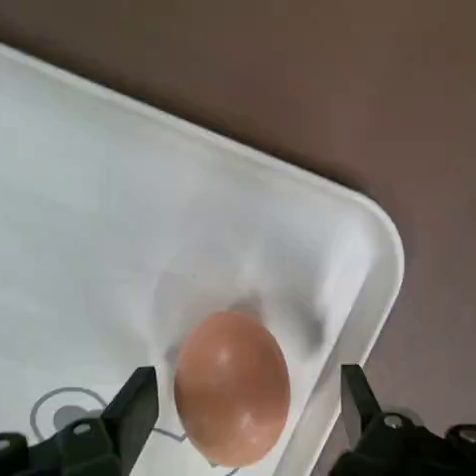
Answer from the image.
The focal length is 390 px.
Input: Give me the range from the camera to the tray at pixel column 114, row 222.
Output: 0.145 m
Input: Could you tell me the side and height adjustment to line the gripper up with the tray?
Output: Left: 0.051 m / up: 0.062 m
Input: How far off is the egg from the hand's fingertips?
Output: 0.027 m
